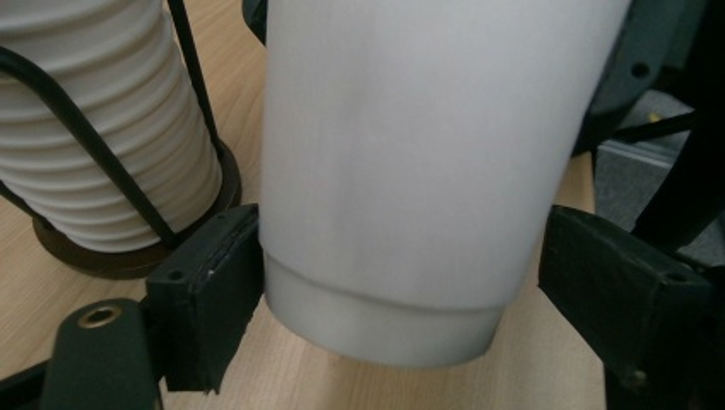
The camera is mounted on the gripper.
Looking at this photo, is pixel (173, 275) or pixel (233, 388) farther from where the picture was taken?
For pixel (173, 275) versus pixel (233, 388), the deeper object is pixel (233, 388).
Report the point-to-point distance between pixel (173, 275) and pixel (233, 388).
As the crow flies, pixel (173, 275) to pixel (233, 388) is 12.4 centimetres.
depth from camera for pixel (481, 41)
The distance from the camera to pixel (481, 41) comes out to 5.1 centimetres.
Need depth of pixel (11, 279) from the camera.
The camera is separated from pixel (11, 279) by 18.7 centimetres.
